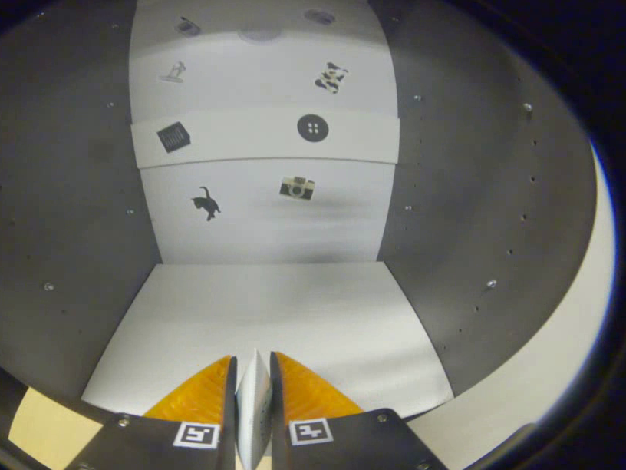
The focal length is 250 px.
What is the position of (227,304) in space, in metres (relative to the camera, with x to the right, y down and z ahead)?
(-0.092, 0.087, 0.253)

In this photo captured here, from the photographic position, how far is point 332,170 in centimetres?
31.4

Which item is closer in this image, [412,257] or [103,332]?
[103,332]

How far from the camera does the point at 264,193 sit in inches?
12.45

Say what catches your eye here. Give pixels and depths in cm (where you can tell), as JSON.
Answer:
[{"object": "open cabinet", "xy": [263, 317], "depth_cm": 24.1}, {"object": "thin white packet", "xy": [254, 414]}]

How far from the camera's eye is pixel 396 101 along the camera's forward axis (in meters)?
0.279

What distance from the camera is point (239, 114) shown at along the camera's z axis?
0.264 metres

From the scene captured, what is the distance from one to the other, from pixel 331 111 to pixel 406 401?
0.353 meters

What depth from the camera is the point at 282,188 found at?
316 millimetres

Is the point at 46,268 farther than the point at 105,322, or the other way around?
the point at 105,322

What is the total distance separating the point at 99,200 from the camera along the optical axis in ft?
0.603

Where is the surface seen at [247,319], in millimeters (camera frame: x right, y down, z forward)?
(-64, 98, 236)

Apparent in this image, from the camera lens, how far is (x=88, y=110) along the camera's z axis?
0.473 ft

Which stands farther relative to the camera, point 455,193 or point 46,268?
point 455,193

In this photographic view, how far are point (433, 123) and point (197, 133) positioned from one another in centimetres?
27.2

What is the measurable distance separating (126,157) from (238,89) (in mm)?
170

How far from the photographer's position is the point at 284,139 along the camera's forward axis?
0.288 meters

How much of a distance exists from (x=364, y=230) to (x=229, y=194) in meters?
0.196
